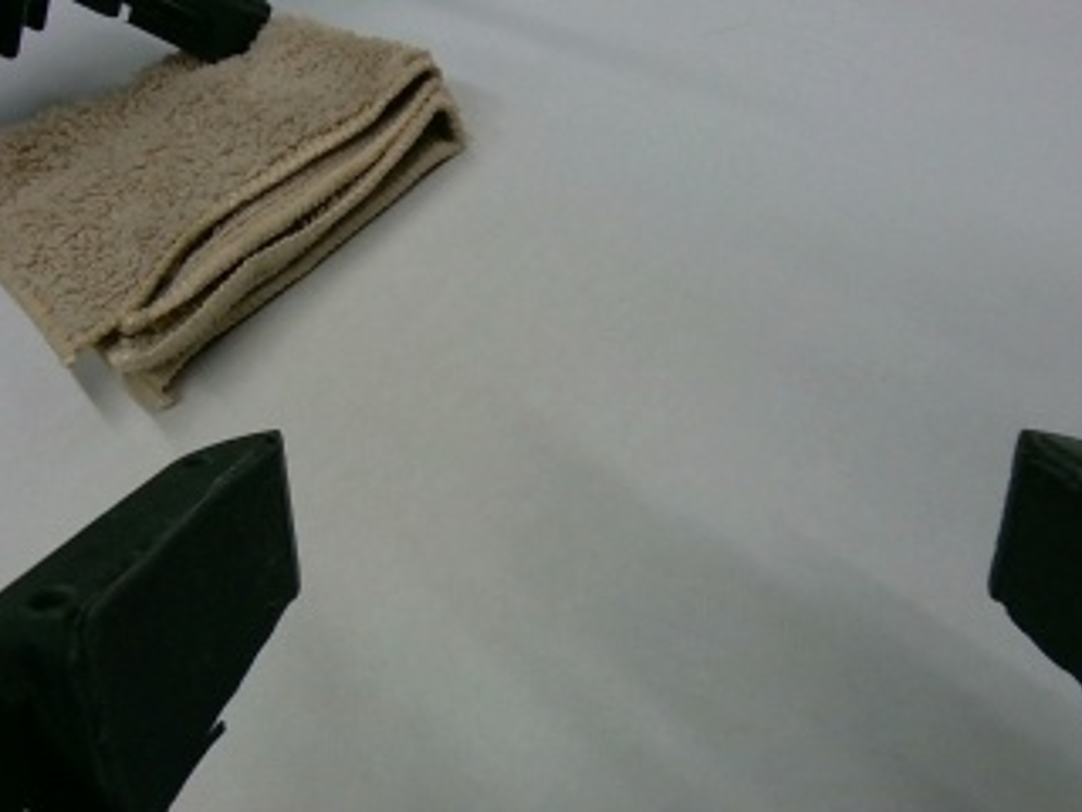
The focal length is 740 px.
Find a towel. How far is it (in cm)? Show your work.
Location: (153, 204)
Edge pixels: (24, 307), (358, 37)
Span in pixels = √((358 - 24)² + (307 - 37)²) = 429 px
Actual span ≈ 12.5 cm
Depth = focal length · actual span / span in pixels = 740 · 12.5 / 429 = 21.6 cm
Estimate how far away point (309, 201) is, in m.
0.195
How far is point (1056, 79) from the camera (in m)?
0.189
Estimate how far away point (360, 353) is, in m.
0.184
